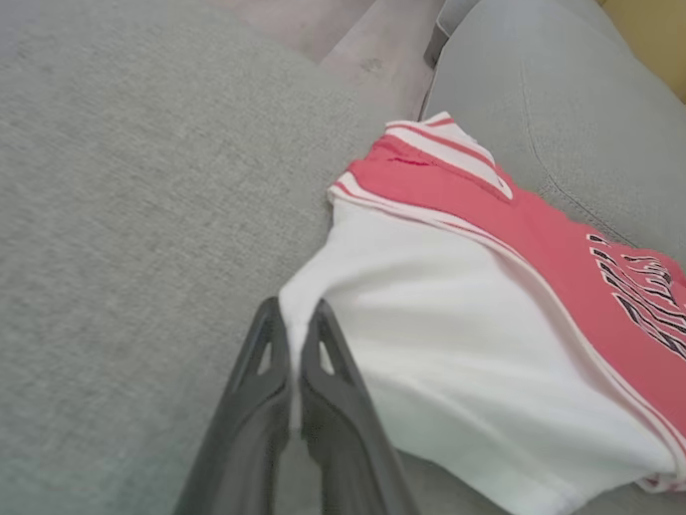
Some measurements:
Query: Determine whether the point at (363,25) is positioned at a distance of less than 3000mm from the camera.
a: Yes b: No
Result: a
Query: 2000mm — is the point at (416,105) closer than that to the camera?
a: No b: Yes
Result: b
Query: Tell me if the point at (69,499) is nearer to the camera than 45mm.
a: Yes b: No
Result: b
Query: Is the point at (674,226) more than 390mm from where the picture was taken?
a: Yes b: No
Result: a
